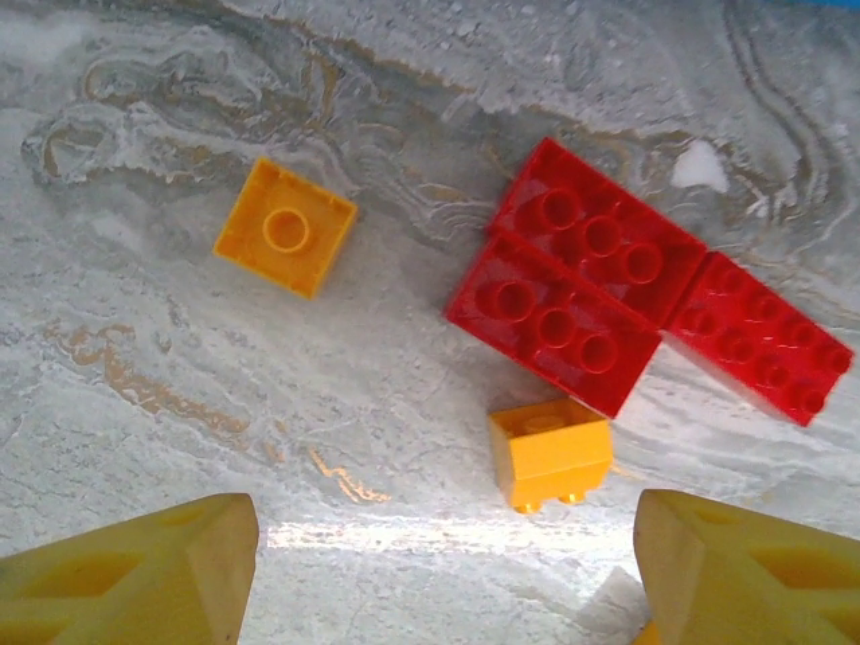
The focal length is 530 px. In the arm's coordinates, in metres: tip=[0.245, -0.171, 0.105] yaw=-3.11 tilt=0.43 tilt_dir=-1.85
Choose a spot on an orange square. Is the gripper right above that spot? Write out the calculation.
Orange square: pixel (285, 226)
Where the gripper would land: (408, 414)
Gap right in the image ~ -0.037 m
Gap up in the image ~ 0.062 m
Image right, in the arm's axes = (cos(yaw), sin(yaw)) = (cos(-3.11), sin(-3.11)) = (-1.000, -0.032)
Image up, in the arm's axes = (-sin(yaw), cos(yaw)) = (0.032, -1.000)
Move = gap right * image right + gap up * image up = -0.037 * (-1.000, -0.032) + 0.062 * (0.032, -1.000) = (0.039, -0.061) m
New position = tip + move = (0.245, -0.171) + (0.039, -0.061) = (0.284, -0.232) m
Length of the move = sqrt(0.039**2 + (-0.061)**2) = 0.072 m
Lined up (within 0.02 m)? 0.072 >= 0.02, so no
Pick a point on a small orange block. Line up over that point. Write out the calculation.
Small orange block: pixel (551, 454)
Where the gripper would land: (408, 414)
Gap right in the image ~ 0.041 m
Gap up in the image ~ -0.006 m
Image right, in the arm's axes = (cos(yaw), sin(yaw)) = (cos(-3.11), sin(-3.11)) = (-1.000, -0.032)
Image up, in the arm's axes = (-sin(yaw), cos(yaw)) = (0.032, -1.000)
Move = gap right * image right + gap up * image up = 0.041 * (-1.000, -0.032) + (-0.006) * (0.032, -1.000) = (-0.041, 0.005) m
New position = tip + move = (0.245, -0.171) + (-0.041, 0.005) = (0.204, -0.166) m
Length of the move = sqrt((-0.041)**2 + 0.005**2) = 0.041 m
Lined up already (within 0.02 m)? 0.041 >= 0.02, so no
